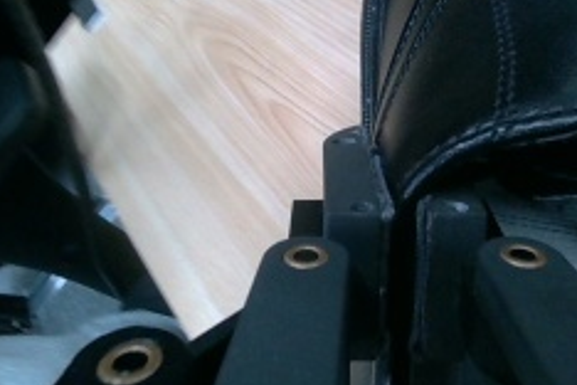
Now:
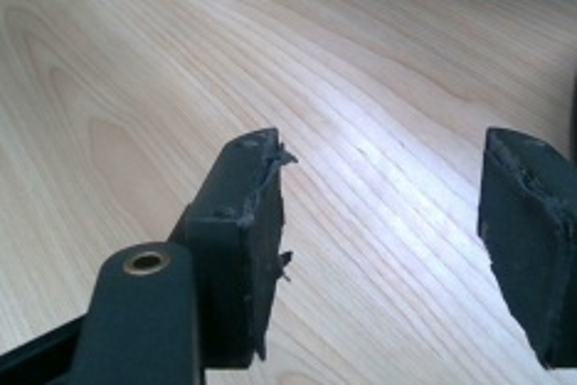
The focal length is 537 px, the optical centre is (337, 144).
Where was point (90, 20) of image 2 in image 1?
[293, 45]
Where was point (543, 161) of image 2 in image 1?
on the gripper
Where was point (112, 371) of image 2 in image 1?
on the gripper
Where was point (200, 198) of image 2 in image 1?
on the gripper
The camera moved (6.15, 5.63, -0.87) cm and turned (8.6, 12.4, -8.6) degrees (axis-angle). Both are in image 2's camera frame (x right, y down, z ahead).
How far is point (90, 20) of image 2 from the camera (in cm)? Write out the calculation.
Same point in image 1: (293, 45)
Lens distortion: small
With the camera's turn undone = (293, 45) rotated by (-8.6, -12.4, 8.6) degrees = (184, 110)
Parallax in x = 184 − 90 = 94 px
Pixels from centre = 184 − 337 = -153 px
Depth = (focal length × move right − pixels from centre × move ahead) ÷ parallax = (537 × 6.15 − (-153) × (-0.87)) ÷ 94 = (3302.55 − 133.11) ÷ 94 = 3169.44 ÷ 94 = 33.7 cm
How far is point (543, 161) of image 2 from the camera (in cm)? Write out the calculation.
Same point in image 1: it moves with the camera, so can't triangulate
Estimated depth ≈ 8.7 cm
